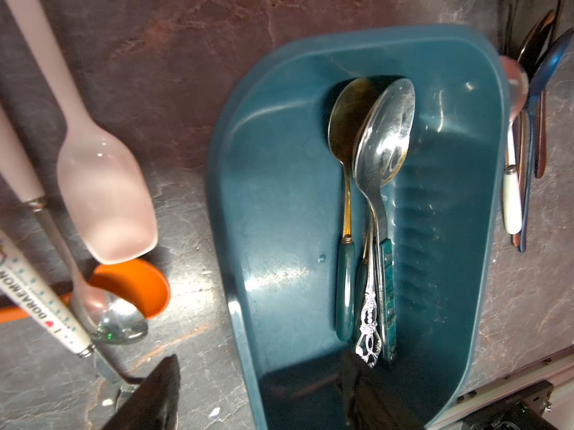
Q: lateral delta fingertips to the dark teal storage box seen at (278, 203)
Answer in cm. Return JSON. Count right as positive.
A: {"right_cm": 1.1}
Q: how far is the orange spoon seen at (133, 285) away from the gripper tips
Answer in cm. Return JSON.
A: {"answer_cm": 8.9}
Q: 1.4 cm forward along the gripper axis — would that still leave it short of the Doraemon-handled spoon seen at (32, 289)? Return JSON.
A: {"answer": true}
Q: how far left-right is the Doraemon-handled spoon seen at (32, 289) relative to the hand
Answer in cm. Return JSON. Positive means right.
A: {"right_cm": -10.8}
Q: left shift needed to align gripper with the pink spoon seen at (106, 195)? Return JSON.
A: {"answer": true}
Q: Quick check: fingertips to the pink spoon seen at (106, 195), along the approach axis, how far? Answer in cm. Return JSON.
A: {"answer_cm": 5.7}
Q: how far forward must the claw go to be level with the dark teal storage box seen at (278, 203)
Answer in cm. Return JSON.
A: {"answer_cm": 9.7}
